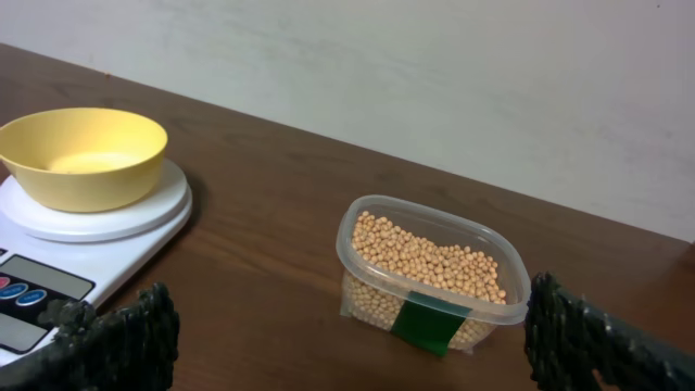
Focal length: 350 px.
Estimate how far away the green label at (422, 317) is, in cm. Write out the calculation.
Actual size ~ 4.6 cm
Opposite edges: (402, 307), (454, 333)
Size in the image = sqrt((454 - 402)**2 + (333 - 307)**2) = 58 px
Depth = focal length * actual size / size in the image = 350 * 4.6 / 58 = 27.8 cm
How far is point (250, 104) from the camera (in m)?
0.609
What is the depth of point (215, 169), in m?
0.450
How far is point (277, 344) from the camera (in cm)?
26.5
